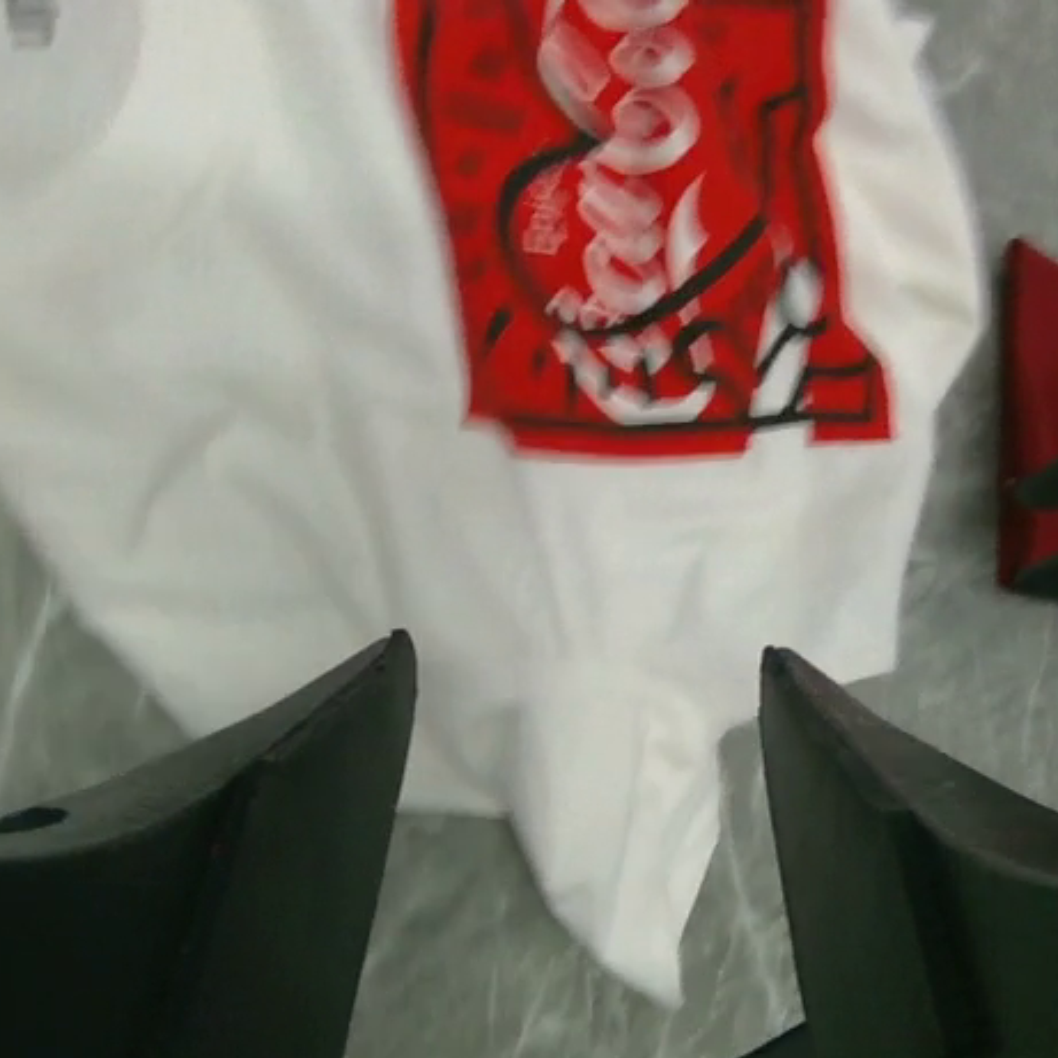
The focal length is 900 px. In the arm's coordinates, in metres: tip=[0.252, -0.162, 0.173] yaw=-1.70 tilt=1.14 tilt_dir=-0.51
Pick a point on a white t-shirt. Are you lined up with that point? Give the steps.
White t-shirt: at (193, 345)
Spot straight below the gripper: (274, 660)
Offset right in the picture ≈ -0.029 m
Offset up in the picture ≈ 0.095 m
Picture right, in the arm's axes = (cos(yaw), sin(yaw)) = (cos(-1.70), sin(-1.70)) = (-0.129, -0.992)
Picture up, in the arm's axes = (-sin(yaw), cos(yaw)) = (0.992, -0.129)
Move = offset right × picture right + offset up × picture up = -0.029 × (-0.129, -0.992) + 0.095 × (0.992, -0.129) = (0.098, 0.017) m
Goal = tip + move = (0.252, -0.162) + (0.098, 0.017) = (0.350, -0.145) m
Distance to move = √(0.098² + 0.017²) = 0.099 m
Lined up (within 0.02 m)? 0.099 ≥ 0.02, so no
